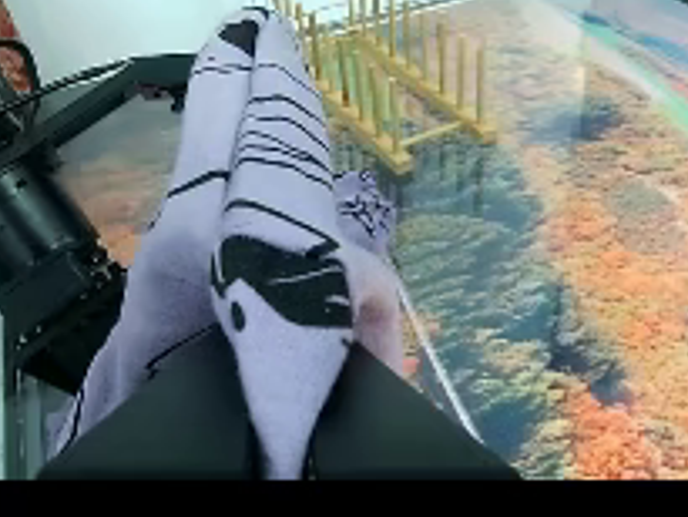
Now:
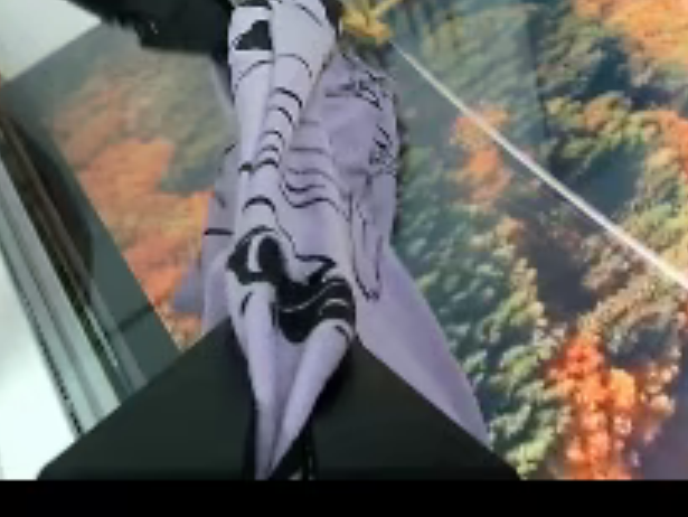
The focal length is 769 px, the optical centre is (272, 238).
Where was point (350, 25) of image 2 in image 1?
[377, 145]
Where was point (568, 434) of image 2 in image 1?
out of view
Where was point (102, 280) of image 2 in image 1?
hidden
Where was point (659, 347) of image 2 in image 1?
out of view
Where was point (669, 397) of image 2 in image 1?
out of view
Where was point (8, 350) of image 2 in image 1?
out of view
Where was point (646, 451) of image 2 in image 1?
out of view
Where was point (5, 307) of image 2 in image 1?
out of view
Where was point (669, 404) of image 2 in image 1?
out of view
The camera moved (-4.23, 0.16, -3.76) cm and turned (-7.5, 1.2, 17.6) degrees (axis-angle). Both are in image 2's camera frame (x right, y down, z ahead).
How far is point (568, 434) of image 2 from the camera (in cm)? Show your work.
In image 1: out of view, so can't triangulate
Depth ≈ 49.7 cm
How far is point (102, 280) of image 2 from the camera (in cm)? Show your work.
In image 1: hidden, so can't triangulate
Depth ≈ 76.3 cm
